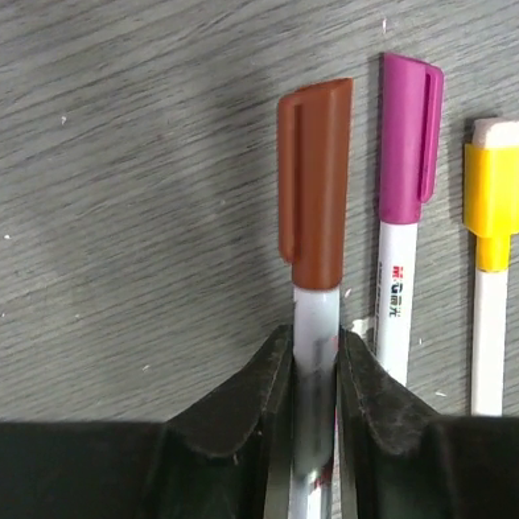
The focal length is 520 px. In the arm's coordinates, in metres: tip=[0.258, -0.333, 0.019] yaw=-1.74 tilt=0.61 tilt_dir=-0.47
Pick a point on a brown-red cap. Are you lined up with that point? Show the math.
Brown-red cap: at (313, 115)
Going straight down, the gripper lands at: (313, 338)
Offset right in the picture ≈ -0.008 m
Offset up in the picture ≈ 0.061 m
Picture right, in the arm's axes = (cos(yaw), sin(yaw)) = (cos(-1.74), sin(-1.74)) = (-0.168, -0.986)
Picture up, in the arm's axes = (-sin(yaw), cos(yaw)) = (0.986, -0.168)
Move = offset right × picture right + offset up × picture up = -0.008 × (-0.168, -0.986) + 0.061 × (0.986, -0.168) = (0.061, -0.002) m
Target = tip + move = (0.258, -0.333) + (0.061, -0.002) = (0.319, -0.335) m
Length of the move = √(0.061² + (-0.002)²) = 0.061 m
Lined up (within 0.02 m)? 0.061 ≥ 0.02, so no
